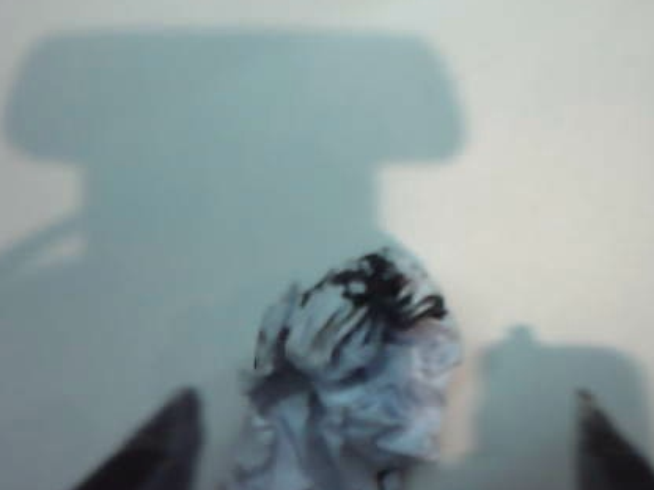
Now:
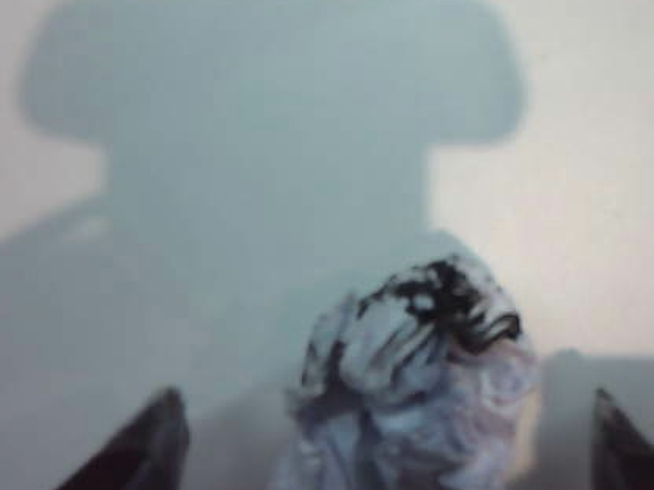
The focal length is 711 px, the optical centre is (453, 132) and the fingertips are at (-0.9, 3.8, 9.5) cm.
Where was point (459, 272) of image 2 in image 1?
[389, 261]
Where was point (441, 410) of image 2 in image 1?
[378, 383]
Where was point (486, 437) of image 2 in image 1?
[419, 405]
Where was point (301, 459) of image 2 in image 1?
[254, 432]
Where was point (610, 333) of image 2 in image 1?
[537, 317]
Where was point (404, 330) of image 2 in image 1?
[341, 313]
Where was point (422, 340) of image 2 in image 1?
[357, 321]
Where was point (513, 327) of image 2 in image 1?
[436, 307]
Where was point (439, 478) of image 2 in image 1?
[376, 441]
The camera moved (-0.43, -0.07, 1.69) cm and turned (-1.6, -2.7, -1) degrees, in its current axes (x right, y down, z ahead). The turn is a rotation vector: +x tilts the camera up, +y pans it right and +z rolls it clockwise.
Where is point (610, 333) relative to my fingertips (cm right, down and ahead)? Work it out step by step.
Same point in image 1: (537, 317)
Lens distortion: small
Corrected for the turn = (537, 317) rotated by (1.6, 2.7, 1) degrees = (567, 299)
Shift in x = 567 - 610 = -43 px
Pixels from centre = 567 - 453 = 114 px
Depth = (focal length * move right - pixels from centre * move ahead) / shift = (711 * (-0.43) - 114 * 1.69) / (-43) = (-305.73 - 192.66) / (-43) = -498.39 / (-43) = 11.6 cm
Right of the camera = (x - centre x) * depth / focal length = (610 - 453) * 11.6 / 711 = 2.6 cm
Down from the camera = (y - centre y) * depth / focal length = (333 - 132) * 11.6 / 711 = 3.3 cm
Offset = (right, down, depth) - fingertips = (2.6, 3.3, 11.6) - (-0.9, 3.8, 9.5) = (3.5, -0.5, 2.1) cm
Between the fingers? no
